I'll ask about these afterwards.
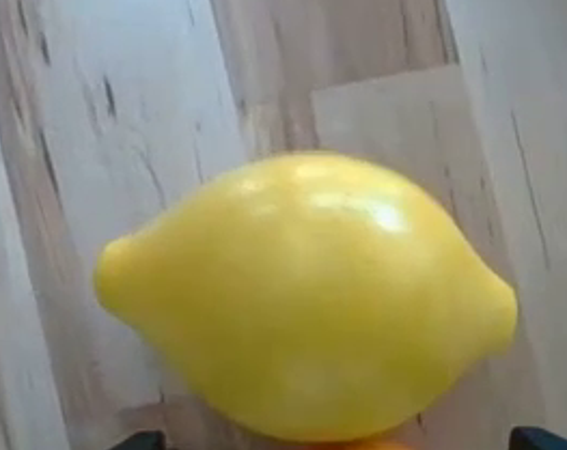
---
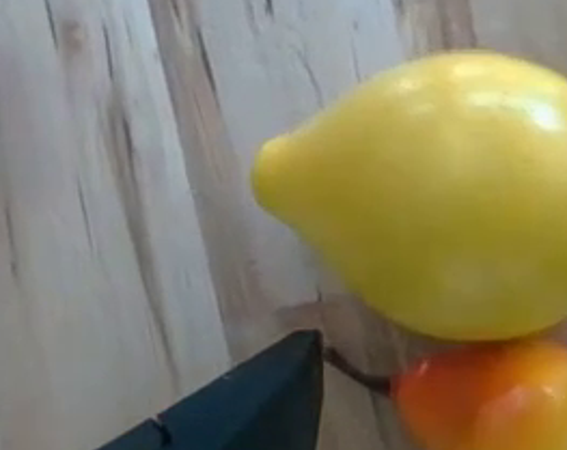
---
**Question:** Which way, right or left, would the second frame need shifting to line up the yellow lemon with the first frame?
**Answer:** left

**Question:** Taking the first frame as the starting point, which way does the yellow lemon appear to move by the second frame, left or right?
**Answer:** right

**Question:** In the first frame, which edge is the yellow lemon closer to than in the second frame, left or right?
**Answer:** left

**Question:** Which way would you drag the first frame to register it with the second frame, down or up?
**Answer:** up

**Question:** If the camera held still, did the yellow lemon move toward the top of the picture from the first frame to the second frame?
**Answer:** yes

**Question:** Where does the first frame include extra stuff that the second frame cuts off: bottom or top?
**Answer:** top

